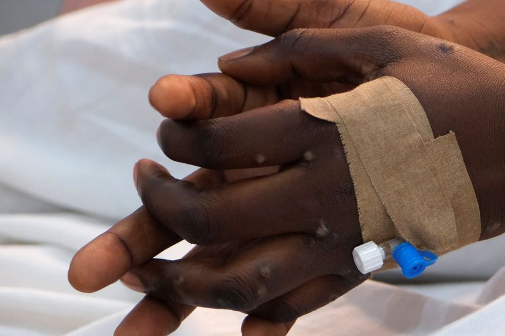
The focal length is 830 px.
the beige medical tape seen at <402, 168>, width
I'd say 46 mm.

How far does the beige medical tape seen at <402, 168> lie from the point of view of this shot?
Depth: 321 mm.

